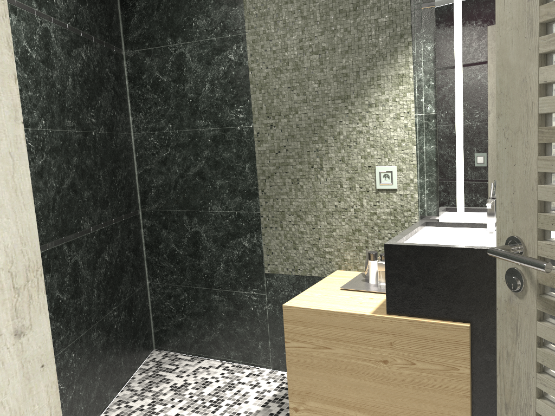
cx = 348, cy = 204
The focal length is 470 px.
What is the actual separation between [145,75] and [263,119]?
1.00m

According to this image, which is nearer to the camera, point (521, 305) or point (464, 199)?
point (521, 305)

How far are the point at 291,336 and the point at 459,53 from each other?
1.64 m

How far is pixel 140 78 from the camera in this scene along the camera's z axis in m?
3.29

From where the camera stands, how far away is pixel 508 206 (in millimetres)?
1187

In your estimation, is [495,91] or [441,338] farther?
[495,91]

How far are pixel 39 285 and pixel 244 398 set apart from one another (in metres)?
2.67

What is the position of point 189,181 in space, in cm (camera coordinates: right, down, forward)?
(-109, -16, 325)

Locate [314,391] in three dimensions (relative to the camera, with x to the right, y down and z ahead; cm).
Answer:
(-17, 91, 230)

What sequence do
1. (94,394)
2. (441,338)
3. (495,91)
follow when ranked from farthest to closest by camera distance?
(94,394) > (495,91) > (441,338)

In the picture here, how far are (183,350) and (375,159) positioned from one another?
6.79ft

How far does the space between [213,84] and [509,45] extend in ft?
7.65

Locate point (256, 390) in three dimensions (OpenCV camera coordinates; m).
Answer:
(-0.57, 1.15, 2.94)

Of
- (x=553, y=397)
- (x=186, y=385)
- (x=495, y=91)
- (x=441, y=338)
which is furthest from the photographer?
(x=186, y=385)

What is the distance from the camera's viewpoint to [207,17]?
9.85 ft

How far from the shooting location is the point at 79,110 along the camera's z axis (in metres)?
2.67

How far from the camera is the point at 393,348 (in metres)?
2.10

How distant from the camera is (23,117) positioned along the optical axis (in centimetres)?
215

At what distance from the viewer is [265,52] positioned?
9.42 ft

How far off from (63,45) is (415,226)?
2.10 m

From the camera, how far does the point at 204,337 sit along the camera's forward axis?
3.39 m

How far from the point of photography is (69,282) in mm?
2463

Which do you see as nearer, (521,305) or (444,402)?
(521,305)
